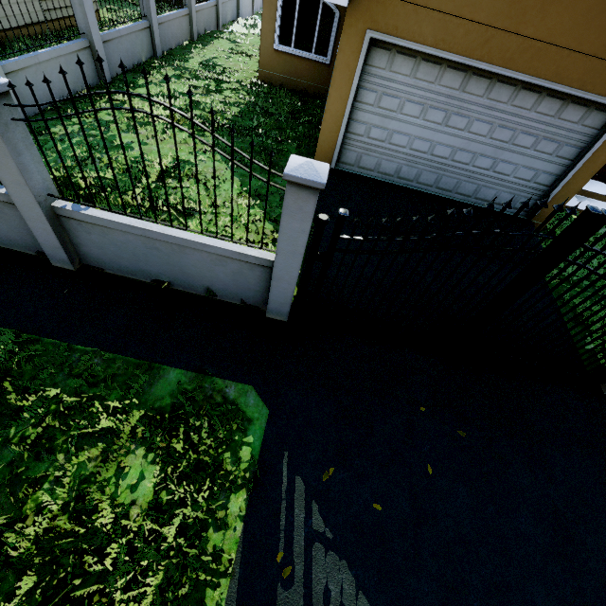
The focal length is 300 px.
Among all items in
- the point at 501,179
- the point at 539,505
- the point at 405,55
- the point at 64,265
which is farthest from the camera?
the point at 501,179

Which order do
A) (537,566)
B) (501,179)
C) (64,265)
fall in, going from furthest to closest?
(501,179) → (64,265) → (537,566)

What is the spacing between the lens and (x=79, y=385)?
146 inches

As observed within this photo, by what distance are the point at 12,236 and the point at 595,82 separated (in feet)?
33.2

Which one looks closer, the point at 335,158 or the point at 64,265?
the point at 64,265

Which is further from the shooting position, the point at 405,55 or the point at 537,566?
the point at 405,55

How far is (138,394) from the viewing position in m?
3.79

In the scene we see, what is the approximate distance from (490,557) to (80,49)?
515 inches

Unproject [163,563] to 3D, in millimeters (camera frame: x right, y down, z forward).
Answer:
(-1315, 2457, 2854)

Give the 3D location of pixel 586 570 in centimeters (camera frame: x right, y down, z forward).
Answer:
(329, 310, 352)

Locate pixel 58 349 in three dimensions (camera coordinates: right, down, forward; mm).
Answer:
(-3184, 610, 3941)

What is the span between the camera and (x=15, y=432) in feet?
10.9

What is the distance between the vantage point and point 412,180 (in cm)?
739

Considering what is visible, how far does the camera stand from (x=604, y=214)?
3045 millimetres

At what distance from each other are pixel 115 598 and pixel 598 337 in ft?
21.6

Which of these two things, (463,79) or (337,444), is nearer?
(337,444)

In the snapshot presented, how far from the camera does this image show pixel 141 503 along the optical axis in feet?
10.4

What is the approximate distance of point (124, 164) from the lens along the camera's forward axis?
656cm

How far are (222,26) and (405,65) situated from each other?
15041mm

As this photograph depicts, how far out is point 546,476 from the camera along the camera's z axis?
4.09 metres

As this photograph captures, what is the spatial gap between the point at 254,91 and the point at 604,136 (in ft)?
31.8

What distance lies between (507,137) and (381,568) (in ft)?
25.9

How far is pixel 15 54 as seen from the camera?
8859 mm
